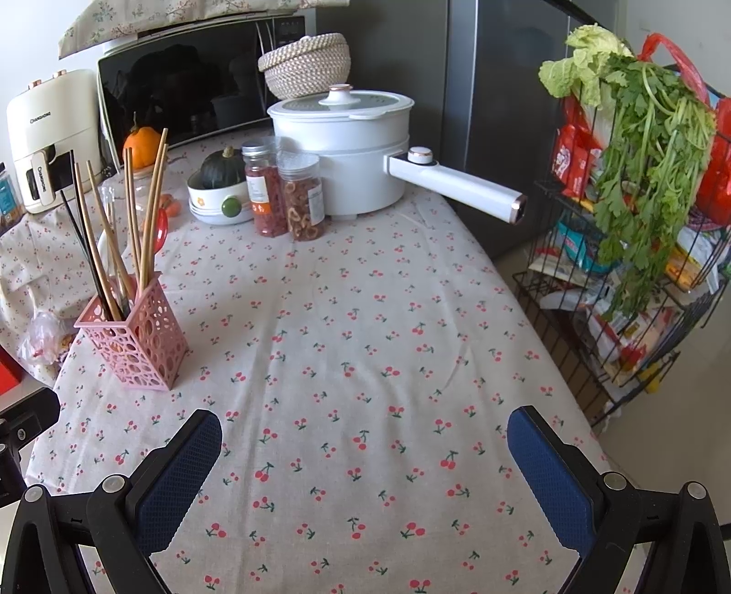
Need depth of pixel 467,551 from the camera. Pixel 467,551 sits about 18.7 centimetres away.
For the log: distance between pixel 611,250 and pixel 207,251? I'd say 53.0 centimetres.
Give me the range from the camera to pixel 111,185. 54.1 centimetres, roughly.
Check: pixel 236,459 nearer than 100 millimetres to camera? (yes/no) no
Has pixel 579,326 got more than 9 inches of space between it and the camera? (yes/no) yes
